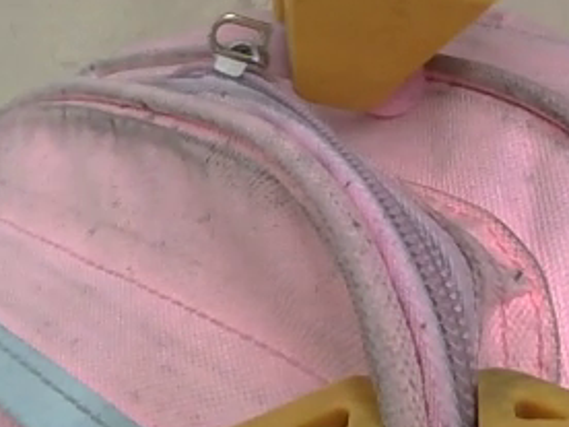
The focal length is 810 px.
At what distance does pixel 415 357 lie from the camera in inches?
3.22

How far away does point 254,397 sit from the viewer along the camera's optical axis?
131 millimetres

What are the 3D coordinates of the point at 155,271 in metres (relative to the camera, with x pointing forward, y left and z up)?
(0.150, 0.022, -0.010)

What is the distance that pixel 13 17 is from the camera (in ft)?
1.919

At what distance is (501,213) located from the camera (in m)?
0.138

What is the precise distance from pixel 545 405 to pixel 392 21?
2.58 inches

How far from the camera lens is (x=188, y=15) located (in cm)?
48.8

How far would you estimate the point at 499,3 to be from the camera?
1.222 feet

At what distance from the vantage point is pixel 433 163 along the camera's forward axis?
148 millimetres

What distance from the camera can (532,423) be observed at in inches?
3.02

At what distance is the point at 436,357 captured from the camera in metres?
0.082

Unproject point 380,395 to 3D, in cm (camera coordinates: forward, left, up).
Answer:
(8.1, -1.0, -1.8)

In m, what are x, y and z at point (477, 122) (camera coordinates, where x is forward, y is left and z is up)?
(0.150, -0.036, 0.017)
